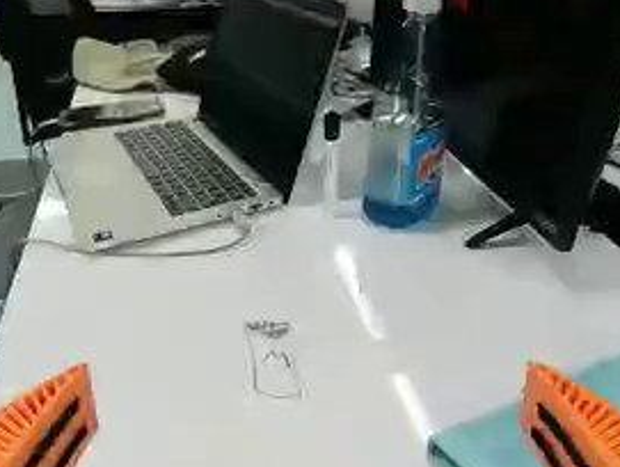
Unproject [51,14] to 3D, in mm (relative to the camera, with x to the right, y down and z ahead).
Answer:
(-591, -498, 1253)

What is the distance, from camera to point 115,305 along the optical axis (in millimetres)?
475

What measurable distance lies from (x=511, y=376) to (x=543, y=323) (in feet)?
0.248

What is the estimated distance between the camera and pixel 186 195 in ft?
2.065

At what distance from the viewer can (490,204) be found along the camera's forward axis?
0.651 meters

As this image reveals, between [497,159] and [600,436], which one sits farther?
[497,159]

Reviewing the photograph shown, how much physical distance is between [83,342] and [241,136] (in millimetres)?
377

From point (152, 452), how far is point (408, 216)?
35.5 centimetres

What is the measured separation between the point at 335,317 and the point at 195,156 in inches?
13.60

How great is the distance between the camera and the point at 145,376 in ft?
1.327

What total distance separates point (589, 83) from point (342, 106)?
0.474 m

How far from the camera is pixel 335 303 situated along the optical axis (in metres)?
0.483

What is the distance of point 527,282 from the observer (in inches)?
20.27

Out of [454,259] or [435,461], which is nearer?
[435,461]

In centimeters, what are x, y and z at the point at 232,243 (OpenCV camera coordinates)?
(-8.1, 1.1, 56.2)

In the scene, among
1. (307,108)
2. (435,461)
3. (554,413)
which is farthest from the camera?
(307,108)

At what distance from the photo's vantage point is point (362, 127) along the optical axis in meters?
0.805

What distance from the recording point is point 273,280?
0.512 metres

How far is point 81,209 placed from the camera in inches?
23.61

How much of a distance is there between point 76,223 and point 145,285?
13.3 centimetres

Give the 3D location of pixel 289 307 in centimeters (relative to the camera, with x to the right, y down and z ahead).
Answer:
(-1.8, 6.6, 47.7)

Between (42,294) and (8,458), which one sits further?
(42,294)

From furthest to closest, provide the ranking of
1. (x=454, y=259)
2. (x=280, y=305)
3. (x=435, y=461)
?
(x=454, y=259) > (x=280, y=305) > (x=435, y=461)
